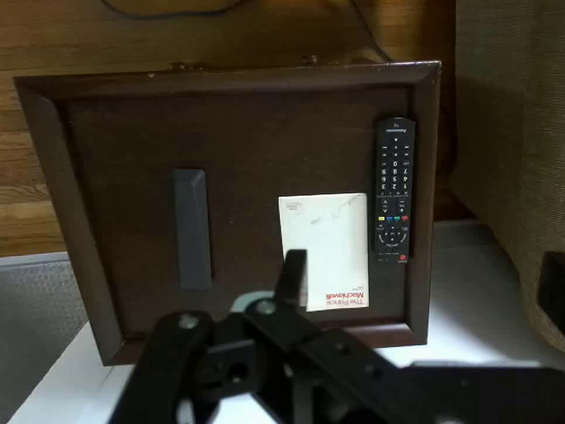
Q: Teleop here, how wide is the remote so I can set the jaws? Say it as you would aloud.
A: Forty-nine millimetres.
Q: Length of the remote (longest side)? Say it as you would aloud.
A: Two hundred eight millimetres.
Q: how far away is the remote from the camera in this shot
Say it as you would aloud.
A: Five hundred sixty-one millimetres.
